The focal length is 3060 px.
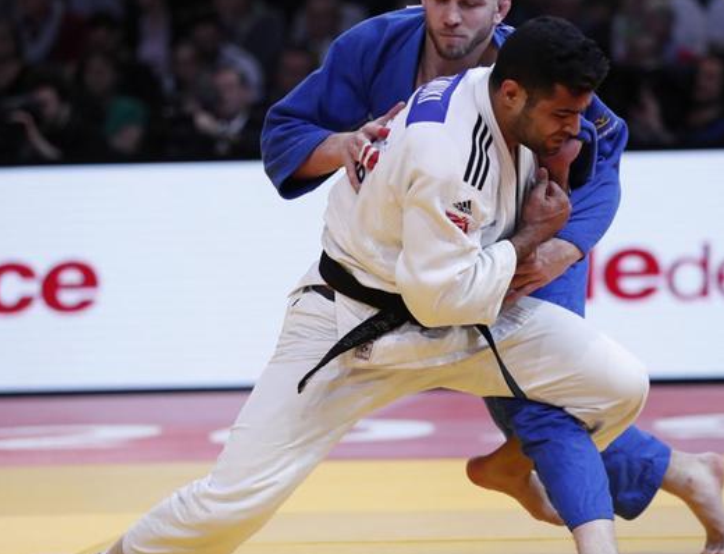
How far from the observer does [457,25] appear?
24.8ft

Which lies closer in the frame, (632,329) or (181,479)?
(181,479)

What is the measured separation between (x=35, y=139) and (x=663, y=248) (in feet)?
12.6

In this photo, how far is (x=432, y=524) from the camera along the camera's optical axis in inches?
368

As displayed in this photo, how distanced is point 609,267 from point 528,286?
7339 mm

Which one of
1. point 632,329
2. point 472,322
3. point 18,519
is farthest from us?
point 632,329

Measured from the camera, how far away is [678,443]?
11898 millimetres

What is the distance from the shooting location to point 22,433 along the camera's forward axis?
13264 millimetres

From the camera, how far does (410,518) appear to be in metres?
9.53

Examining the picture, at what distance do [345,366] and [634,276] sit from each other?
737 cm

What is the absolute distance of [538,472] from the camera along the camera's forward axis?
727 centimetres

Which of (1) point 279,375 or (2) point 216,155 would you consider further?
(2) point 216,155

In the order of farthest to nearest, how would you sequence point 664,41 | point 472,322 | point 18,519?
1. point 664,41
2. point 18,519
3. point 472,322

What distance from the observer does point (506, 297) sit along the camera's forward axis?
7.19 m

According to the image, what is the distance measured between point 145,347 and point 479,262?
27.2 ft

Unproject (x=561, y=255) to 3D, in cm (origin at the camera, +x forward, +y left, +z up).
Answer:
(725, -47, 5)

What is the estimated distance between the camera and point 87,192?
15090 mm

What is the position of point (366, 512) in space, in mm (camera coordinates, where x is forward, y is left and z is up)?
(9727, -15, -748)

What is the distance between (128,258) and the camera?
1492 cm

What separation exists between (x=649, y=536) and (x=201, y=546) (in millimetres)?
2128

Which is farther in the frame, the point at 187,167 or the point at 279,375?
the point at 187,167

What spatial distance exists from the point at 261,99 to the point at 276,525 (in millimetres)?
9374

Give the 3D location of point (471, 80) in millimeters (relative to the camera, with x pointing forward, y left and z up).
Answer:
(6916, -247, 445)
